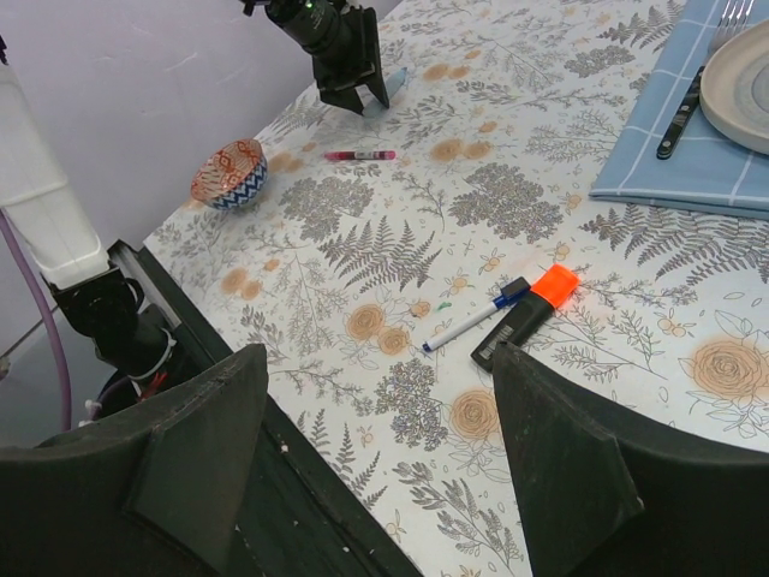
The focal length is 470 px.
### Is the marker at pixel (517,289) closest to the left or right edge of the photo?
right

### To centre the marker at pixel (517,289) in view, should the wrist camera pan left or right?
right

